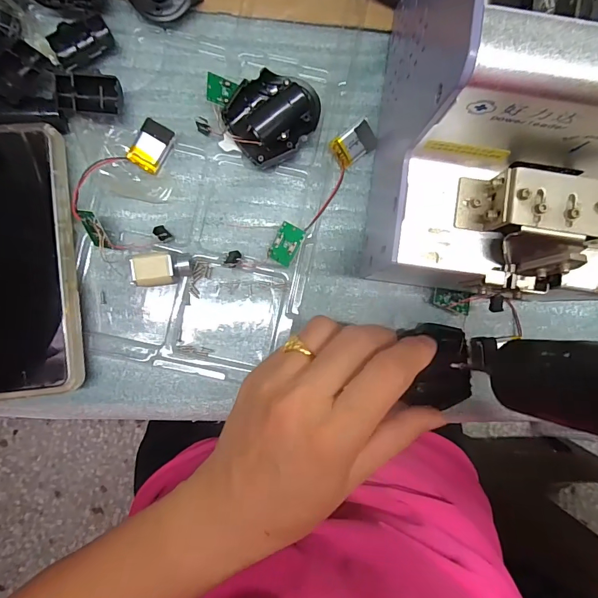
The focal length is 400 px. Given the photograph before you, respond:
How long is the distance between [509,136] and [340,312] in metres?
0.139

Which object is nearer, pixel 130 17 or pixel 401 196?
pixel 401 196

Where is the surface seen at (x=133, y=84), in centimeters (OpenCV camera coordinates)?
(-11.0, -14.3, 26.7)

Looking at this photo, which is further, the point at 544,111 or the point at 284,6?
the point at 284,6

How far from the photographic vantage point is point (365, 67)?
0.906ft

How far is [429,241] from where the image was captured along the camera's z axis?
0.194 m

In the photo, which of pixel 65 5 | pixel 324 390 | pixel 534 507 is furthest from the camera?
pixel 534 507

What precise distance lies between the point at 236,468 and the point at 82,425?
3.100ft

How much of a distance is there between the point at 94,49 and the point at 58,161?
0.268ft

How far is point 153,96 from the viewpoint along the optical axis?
0.877ft

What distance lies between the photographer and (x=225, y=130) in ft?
0.847

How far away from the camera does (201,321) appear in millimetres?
263

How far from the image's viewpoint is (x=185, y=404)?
26.3 centimetres

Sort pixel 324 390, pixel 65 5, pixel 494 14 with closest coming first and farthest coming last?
pixel 494 14 → pixel 324 390 → pixel 65 5

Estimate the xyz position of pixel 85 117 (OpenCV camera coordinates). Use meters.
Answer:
(-0.136, -0.115, 0.253)

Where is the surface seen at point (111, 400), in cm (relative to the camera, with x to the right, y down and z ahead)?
(-12.3, 6.7, 26.1)

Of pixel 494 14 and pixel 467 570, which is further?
pixel 467 570

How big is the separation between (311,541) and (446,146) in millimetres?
225

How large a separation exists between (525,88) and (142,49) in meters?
0.243

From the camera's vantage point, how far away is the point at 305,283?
27.0cm

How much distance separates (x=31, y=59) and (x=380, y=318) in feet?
0.900

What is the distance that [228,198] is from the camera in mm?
266

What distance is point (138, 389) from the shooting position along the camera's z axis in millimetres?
262
